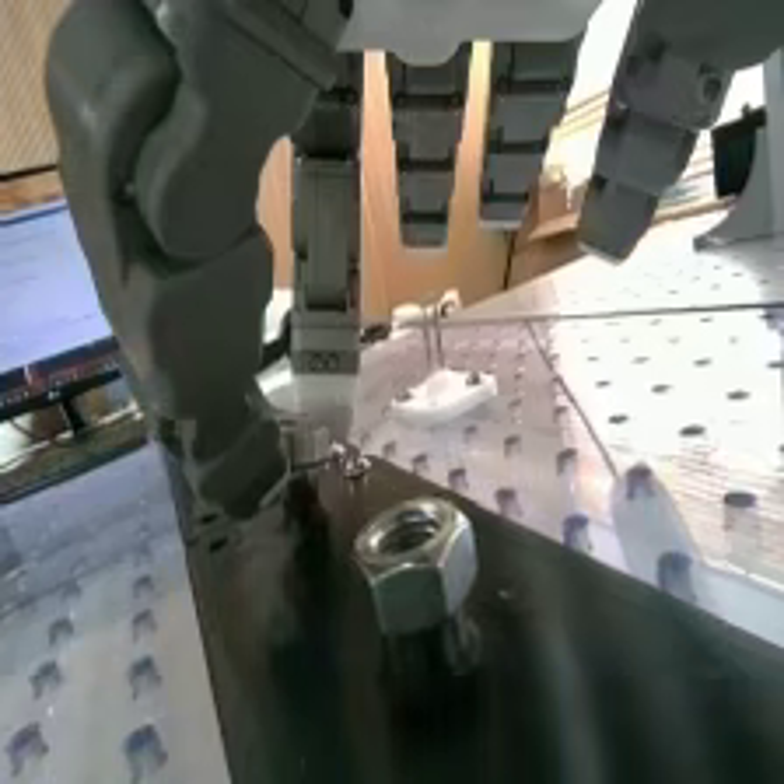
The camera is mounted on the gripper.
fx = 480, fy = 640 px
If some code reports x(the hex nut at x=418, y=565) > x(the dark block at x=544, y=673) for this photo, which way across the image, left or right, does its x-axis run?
Left

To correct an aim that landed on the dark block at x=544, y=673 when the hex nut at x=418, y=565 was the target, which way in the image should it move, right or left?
Left

